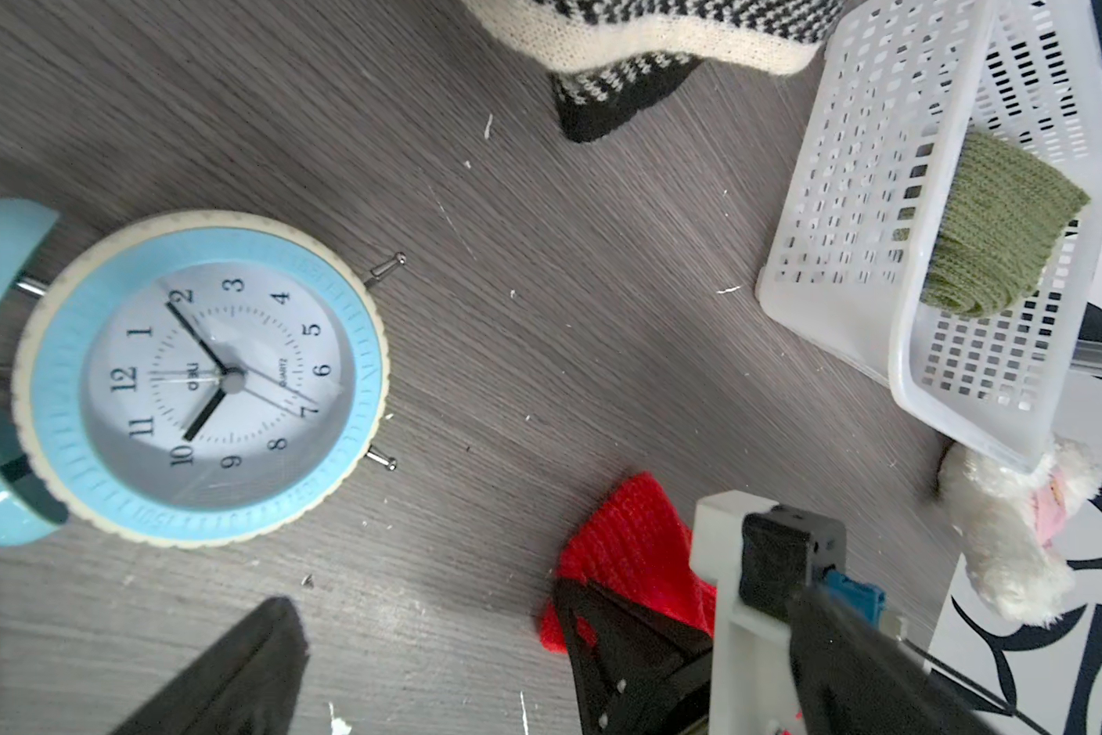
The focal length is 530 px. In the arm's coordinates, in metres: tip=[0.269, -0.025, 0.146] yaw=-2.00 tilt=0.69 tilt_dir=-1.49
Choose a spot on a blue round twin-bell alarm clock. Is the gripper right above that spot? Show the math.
Blue round twin-bell alarm clock: pixel (207, 374)
Spot straight below the gripper: (332, 431)
Offset right in the picture ≈ -0.042 m
Offset up in the picture ≈ 0.034 m
Picture right, in the arm's axes = (cos(yaw), sin(yaw)) = (cos(-2.00), sin(-2.00)) = (-0.416, -0.909)
Picture up, in the arm's axes = (-sin(yaw), cos(yaw)) = (0.909, -0.416)
Move = offset right × picture right + offset up × picture up = -0.042 × (-0.416, -0.909) + 0.034 × (0.909, -0.416) = (0.048, 0.024) m
Target = tip + move = (0.269, -0.025) + (0.048, 0.024) = (0.317, -0.001) m
Length of the move = √(0.048² + 0.024²) = 0.054 m
Lined up (within 0.02 m)? 0.054 ≥ 0.02, so no
